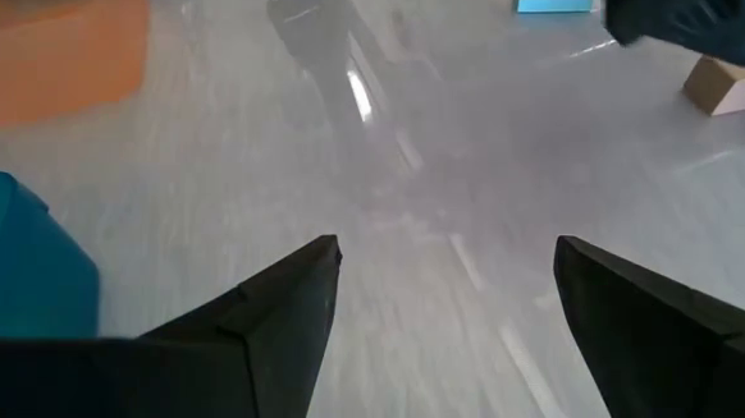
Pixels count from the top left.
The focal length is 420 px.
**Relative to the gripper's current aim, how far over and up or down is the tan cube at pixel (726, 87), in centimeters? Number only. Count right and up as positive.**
(19.1, 2.5)

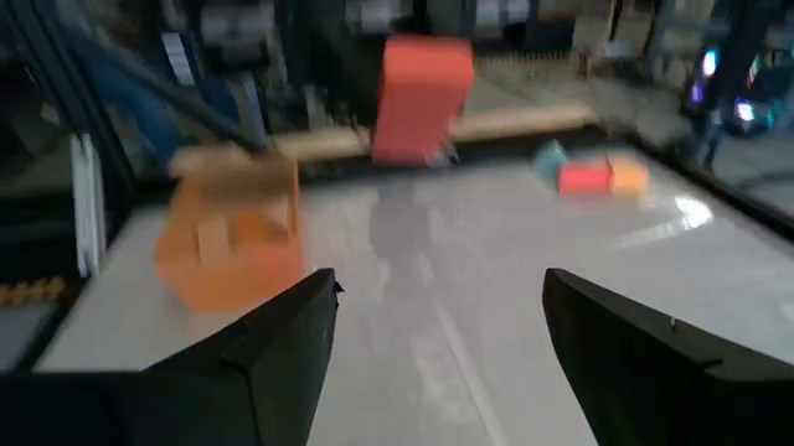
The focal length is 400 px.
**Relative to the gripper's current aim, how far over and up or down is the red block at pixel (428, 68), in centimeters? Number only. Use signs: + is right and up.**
(0.0, 5.7)

